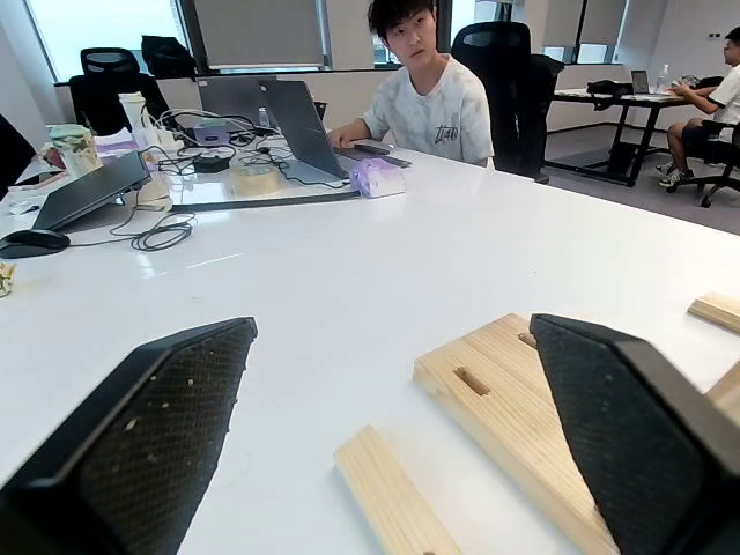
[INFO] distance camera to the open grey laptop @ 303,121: 89.4 centimeters
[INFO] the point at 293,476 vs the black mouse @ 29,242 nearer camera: the point at 293,476
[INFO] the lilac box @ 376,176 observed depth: 77.0 centimeters
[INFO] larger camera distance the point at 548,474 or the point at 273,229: the point at 273,229
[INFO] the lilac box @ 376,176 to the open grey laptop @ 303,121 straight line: 29.0 centimeters
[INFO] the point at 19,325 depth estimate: 41.1 centimeters
